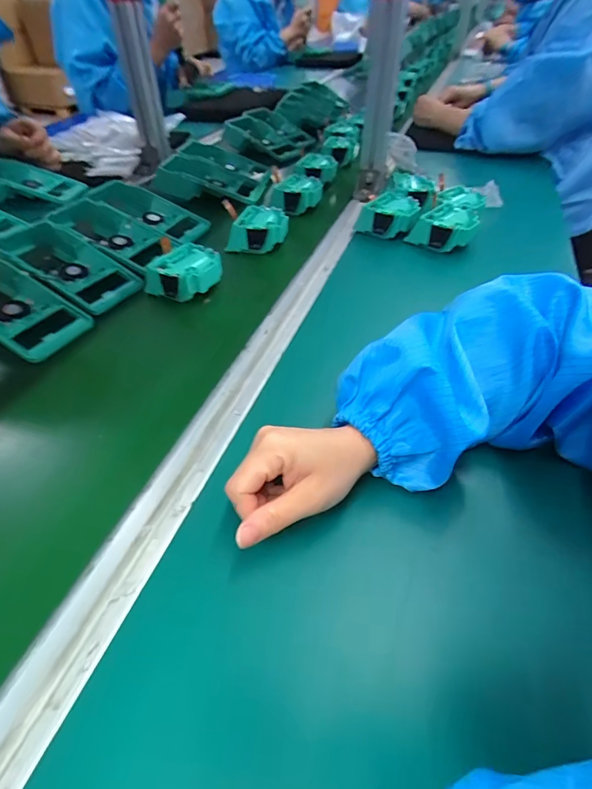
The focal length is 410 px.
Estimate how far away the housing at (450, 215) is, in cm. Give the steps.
Edge pixels: (473, 189), (430, 250)
Actual size ≈ 11.0 cm
Size in the image = √((473 − 430)² + (250 − 189)²) = 75 px
Depth = focal length × actual size / size in the image = 410 × 11.0 / 75 = 60.1 cm
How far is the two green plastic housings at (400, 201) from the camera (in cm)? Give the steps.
Edge pixels: (422, 175), (371, 236)
Actual size ≈ 12.3 cm
Size in the image = √((422 − 371)² + (236 − 175)²) = 80 px
Depth = focal length × actual size / size in the image = 410 × 12.3 / 80 = 63.0 cm
